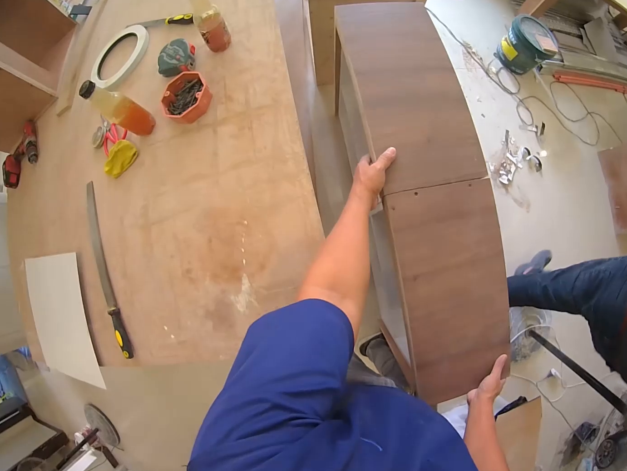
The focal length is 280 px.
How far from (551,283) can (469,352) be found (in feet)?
1.56

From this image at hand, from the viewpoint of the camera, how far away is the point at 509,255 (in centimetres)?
113.4

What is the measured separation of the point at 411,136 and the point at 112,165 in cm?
65.2

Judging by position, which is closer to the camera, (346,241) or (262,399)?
(262,399)

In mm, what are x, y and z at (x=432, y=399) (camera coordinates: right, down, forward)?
(254, 373, 509)

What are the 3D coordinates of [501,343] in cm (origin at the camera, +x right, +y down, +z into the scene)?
(41.8, 25.0, 49.6)

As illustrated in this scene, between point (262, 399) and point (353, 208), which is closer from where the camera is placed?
point (262, 399)

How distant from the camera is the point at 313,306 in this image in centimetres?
31.2

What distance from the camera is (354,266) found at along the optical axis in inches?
14.92

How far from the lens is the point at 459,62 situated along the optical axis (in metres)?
1.21

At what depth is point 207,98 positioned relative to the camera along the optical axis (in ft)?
1.55

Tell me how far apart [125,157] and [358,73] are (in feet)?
1.74

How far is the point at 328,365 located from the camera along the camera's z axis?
23.9cm

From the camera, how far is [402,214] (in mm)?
522

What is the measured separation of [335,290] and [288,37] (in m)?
1.47

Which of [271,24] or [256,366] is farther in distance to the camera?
[271,24]

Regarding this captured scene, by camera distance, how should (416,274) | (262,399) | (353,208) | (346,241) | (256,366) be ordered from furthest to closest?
(416,274), (353,208), (346,241), (256,366), (262,399)

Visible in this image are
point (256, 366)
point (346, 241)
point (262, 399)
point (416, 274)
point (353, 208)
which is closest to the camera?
point (262, 399)

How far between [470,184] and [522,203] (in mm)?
984

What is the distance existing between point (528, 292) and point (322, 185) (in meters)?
0.99

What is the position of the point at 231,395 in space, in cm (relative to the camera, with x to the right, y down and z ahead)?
(-7.3, 13.3, 20.3)

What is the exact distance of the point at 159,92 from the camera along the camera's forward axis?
1.643 feet

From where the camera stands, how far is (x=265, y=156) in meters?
0.48
